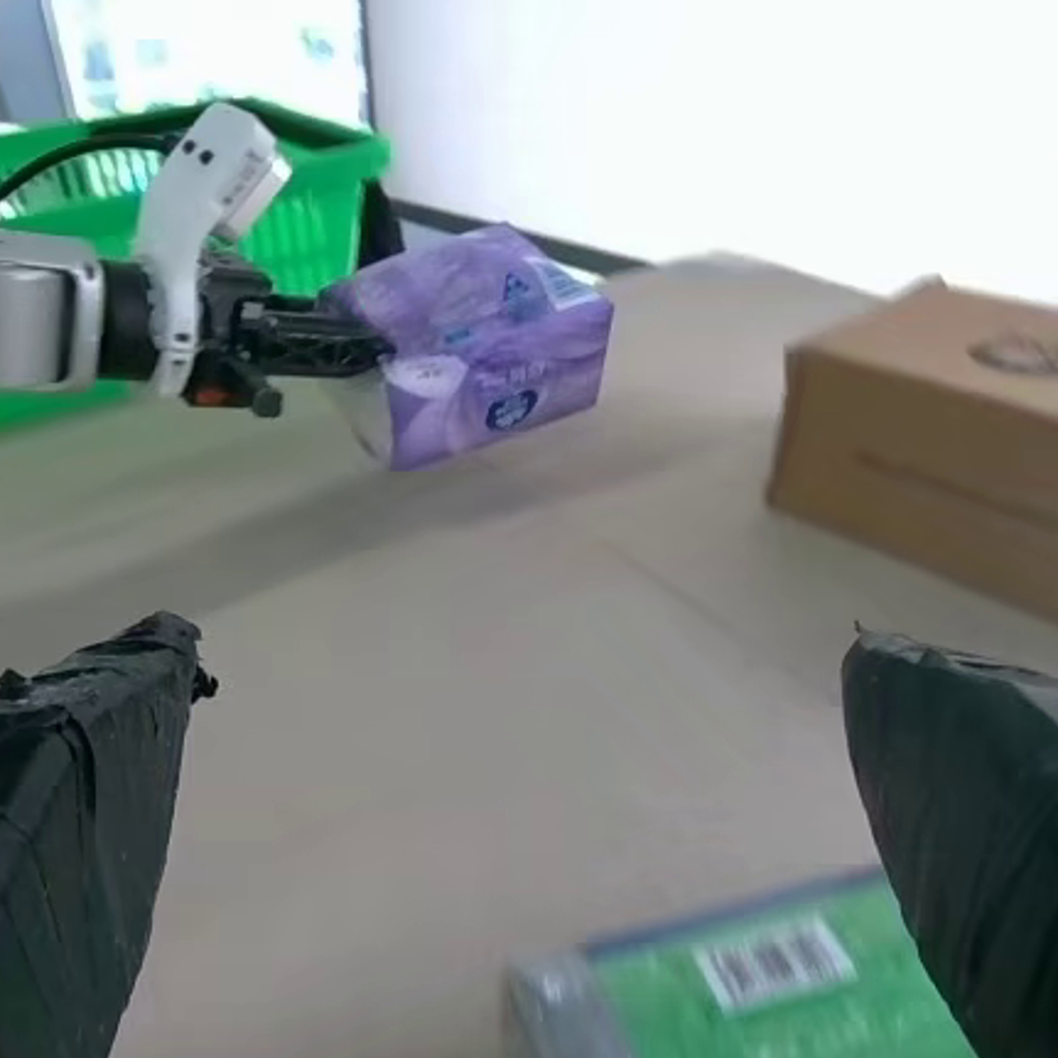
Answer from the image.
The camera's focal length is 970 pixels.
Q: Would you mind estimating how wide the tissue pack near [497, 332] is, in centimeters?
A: I'd estimate 11 centimeters.
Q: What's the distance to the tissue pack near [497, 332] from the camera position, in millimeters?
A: I'd estimate 438 millimeters.
